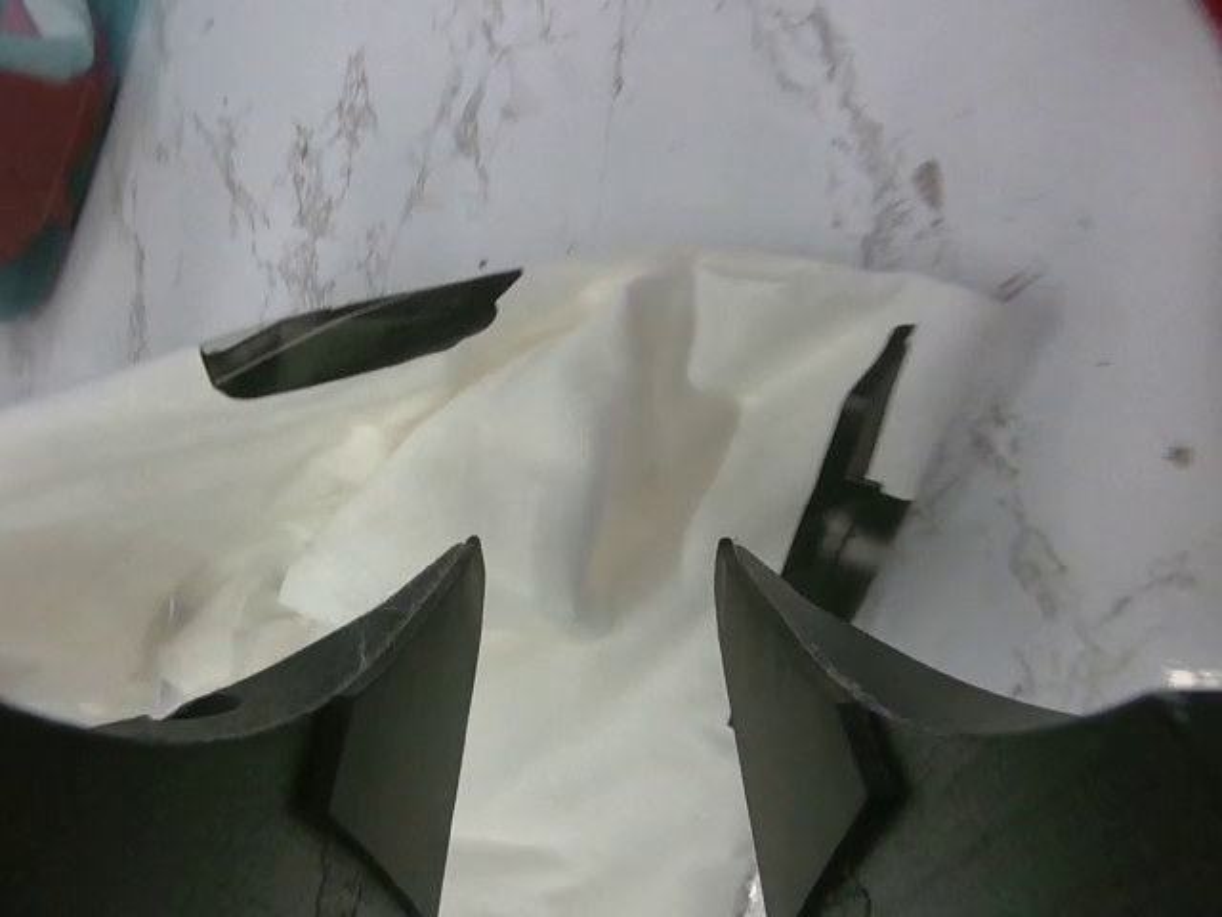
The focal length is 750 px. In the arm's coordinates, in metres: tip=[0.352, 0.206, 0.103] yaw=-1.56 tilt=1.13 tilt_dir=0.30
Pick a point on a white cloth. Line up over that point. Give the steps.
White cloth: at (642, 409)
Going straight down, the gripper lands at: (755, 575)
Gap right in the image: about -0.010 m
Gap up in the image: about 0.041 m
Image right, in the arm's axes = (cos(yaw), sin(yaw)) = (cos(-1.56), sin(-1.56)) = (0.011, -1.000)
Image up, in the arm's axes = (-sin(yaw), cos(yaw)) = (1.000, 0.011)
Move = gap right * image right + gap up * image up = -0.010 * (0.011, -1.000) + 0.041 * (1.000, 0.011) = (0.041, 0.010) m
Goal = tip + move = (0.352, 0.206) + (0.041, 0.010) = (0.393, 0.216) m
Distance to move = sqrt(0.041^2 + 0.010^2) = 0.042 m
Lined up already (within 0.02 m)? 0.042 >= 0.02, so no
